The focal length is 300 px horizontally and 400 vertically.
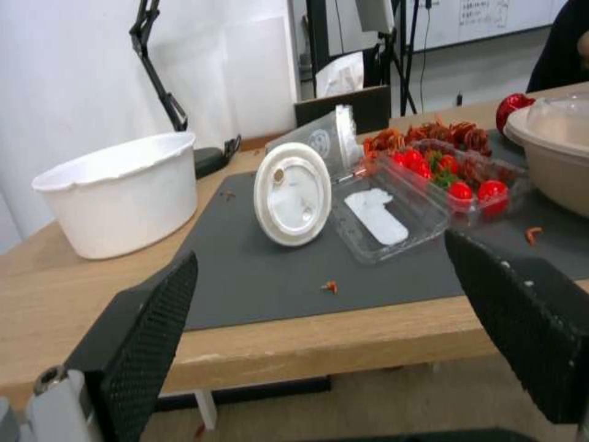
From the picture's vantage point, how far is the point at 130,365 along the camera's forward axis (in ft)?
0.246

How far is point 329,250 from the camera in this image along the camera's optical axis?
1.103 feet

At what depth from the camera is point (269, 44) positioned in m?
0.728

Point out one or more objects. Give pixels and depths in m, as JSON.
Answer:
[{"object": "lidded cup", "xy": [292, 194], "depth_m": 0.334}]

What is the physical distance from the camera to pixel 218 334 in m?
0.263

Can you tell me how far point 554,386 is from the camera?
0.233ft

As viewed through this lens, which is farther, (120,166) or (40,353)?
(120,166)

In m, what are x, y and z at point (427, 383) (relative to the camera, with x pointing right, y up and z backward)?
(0.492, -0.439, -1.082)

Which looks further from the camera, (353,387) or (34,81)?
(353,387)

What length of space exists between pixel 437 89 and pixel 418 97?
0.543 feet

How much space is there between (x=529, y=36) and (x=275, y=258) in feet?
10.017

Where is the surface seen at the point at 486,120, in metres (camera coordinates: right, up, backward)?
(0.410, 0.164, -0.628)

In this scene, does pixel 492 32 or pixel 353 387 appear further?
pixel 492 32

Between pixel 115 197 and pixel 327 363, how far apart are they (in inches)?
12.44

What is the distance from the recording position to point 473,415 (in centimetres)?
96.6

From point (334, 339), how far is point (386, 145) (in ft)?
1.230

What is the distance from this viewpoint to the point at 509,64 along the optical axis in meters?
2.470

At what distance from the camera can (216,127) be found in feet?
2.762
